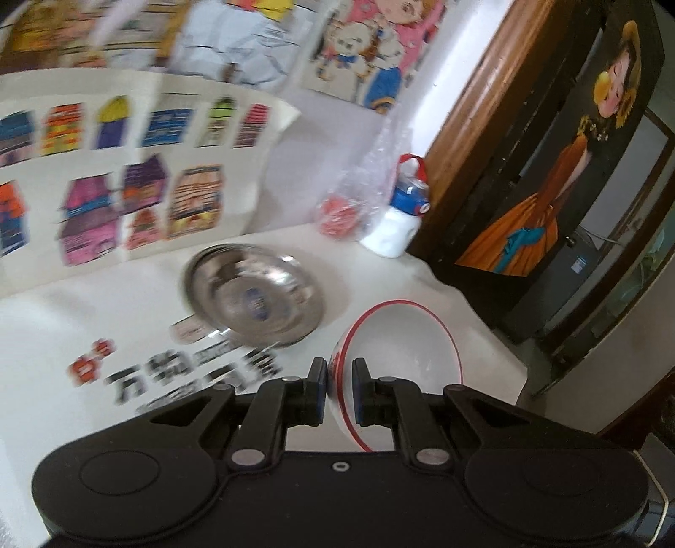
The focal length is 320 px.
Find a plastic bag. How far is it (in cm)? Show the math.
Pixel: (355, 206)
Endpoints: (353, 165), (391, 195)
Span in pixels = √((391 - 353)² + (195 - 165)²) = 48 px
True span ≈ 8.2 cm
Distance from the camera = focal length · true span / span in pixels = 320 · 8.2 / 48 = 54.7 cm
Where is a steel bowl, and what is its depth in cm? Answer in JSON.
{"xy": [252, 294], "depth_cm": 37.8}
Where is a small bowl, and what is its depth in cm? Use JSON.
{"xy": [401, 339], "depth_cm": 18.1}
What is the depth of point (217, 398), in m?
0.09
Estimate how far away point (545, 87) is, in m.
0.55
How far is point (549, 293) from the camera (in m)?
1.67
